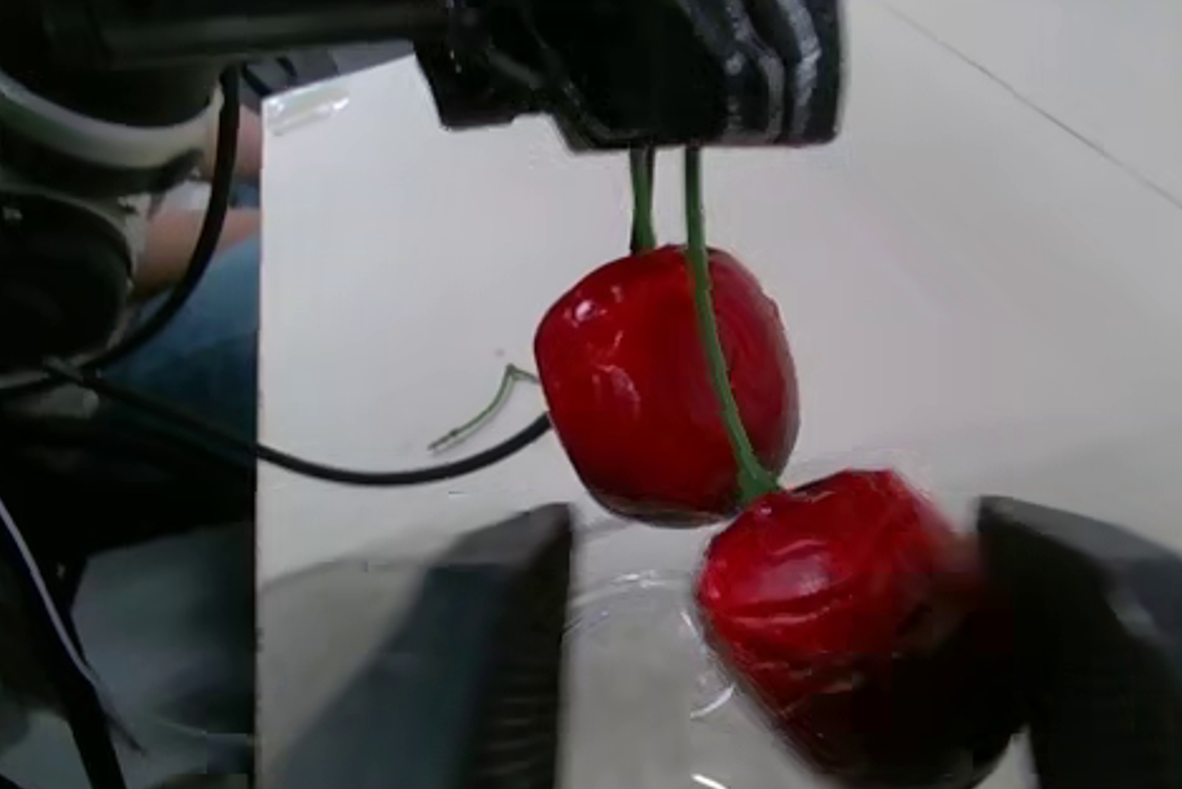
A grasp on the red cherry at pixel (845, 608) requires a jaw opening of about 31 millimetres.
